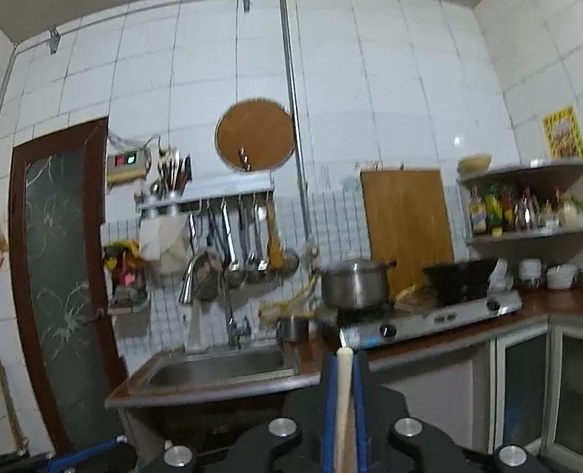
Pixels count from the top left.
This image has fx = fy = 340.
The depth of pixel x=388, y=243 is 1.50 metres.
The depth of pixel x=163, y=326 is 1.38 metres.
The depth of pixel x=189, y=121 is 1.48 metres.
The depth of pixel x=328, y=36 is 1.61 metres.
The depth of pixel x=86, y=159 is 1.41 metres.
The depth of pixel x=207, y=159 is 1.47 metres.
